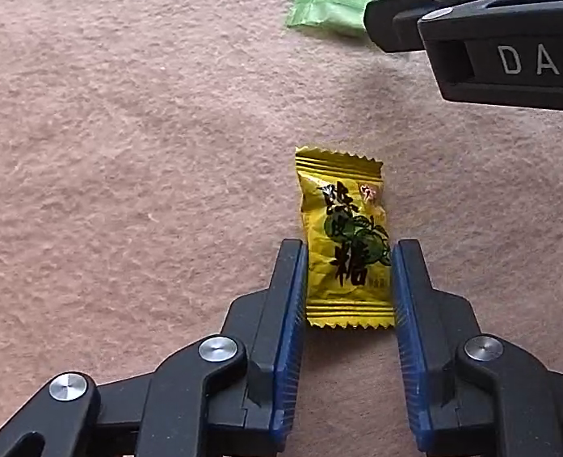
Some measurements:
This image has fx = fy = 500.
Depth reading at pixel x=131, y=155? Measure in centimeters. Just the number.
15
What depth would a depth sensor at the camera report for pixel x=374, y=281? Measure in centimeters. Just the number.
12
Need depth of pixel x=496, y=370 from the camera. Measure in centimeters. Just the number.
7
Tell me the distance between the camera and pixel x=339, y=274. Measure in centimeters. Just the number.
12
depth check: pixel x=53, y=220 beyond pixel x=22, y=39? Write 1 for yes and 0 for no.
0
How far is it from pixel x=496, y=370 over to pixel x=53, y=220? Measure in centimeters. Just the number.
12
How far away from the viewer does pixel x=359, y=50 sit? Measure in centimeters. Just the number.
17
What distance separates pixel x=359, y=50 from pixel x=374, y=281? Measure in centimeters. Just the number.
9
